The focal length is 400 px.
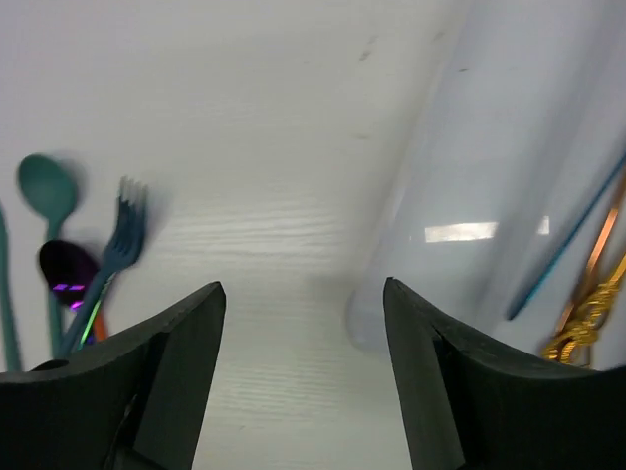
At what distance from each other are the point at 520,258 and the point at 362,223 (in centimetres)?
9.1

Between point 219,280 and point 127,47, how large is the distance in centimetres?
17.6

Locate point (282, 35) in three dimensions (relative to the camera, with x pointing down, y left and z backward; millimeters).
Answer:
(-128, 20, -253)

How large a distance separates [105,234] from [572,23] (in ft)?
1.041

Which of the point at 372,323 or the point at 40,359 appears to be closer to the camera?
the point at 372,323

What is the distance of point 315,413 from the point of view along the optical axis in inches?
9.55

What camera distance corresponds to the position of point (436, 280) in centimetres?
22.9

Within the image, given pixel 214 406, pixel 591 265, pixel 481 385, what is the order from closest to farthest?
pixel 481 385 < pixel 591 265 < pixel 214 406

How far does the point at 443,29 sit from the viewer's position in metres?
0.232

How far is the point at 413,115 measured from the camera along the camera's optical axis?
23.4cm

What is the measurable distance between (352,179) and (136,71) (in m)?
0.169

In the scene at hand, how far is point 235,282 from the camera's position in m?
0.252

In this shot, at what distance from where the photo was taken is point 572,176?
21.6 cm

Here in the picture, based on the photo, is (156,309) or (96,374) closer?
(96,374)

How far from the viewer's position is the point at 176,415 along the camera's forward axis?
0.099m

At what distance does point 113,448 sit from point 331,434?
0.197 m

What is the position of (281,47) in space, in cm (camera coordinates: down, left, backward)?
(-12.0, 2.0, -25.3)

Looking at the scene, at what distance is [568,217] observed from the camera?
21.6 cm

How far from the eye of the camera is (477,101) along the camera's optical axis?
0.227 metres

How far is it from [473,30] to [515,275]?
14.5 centimetres

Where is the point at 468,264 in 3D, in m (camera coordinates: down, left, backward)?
(0.017, -0.090, -0.226)

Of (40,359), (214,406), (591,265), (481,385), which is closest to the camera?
(481,385)

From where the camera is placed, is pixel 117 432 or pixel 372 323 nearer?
pixel 117 432
